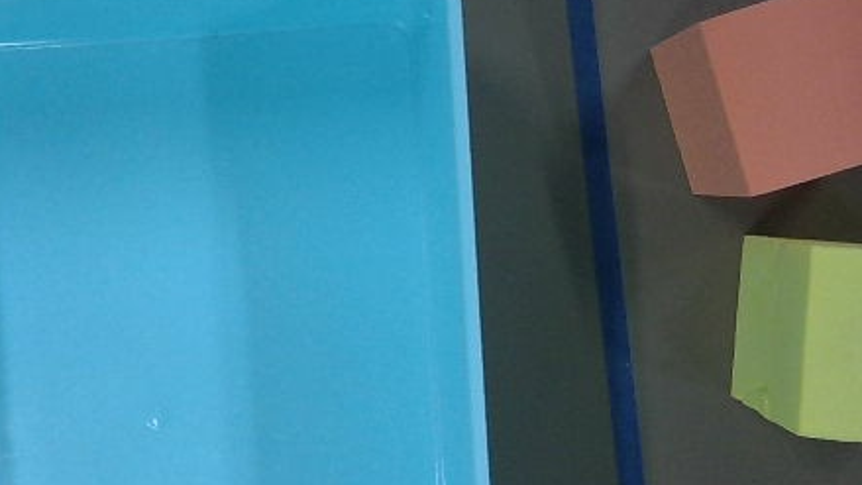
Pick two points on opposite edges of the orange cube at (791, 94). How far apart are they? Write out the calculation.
Physical span ≈ 5.9 cm
Edges: (764, 3), (816, 176)
Apparent span = √((816 − 764)² + (176 − 3)²) = 181 px
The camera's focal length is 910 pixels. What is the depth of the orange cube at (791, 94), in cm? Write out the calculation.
Depth = focal length × physical span ÷ apparent span = 910 × 5.9 ÷ 181 = 29.7 cm
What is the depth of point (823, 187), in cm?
35.5
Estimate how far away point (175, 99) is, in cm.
35.8
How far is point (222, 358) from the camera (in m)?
0.36
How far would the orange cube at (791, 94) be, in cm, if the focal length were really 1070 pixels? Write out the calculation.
Depth = focal length × physical span ÷ apparent span = 1070 × 5.9 ÷ 181 = 34.9 cm
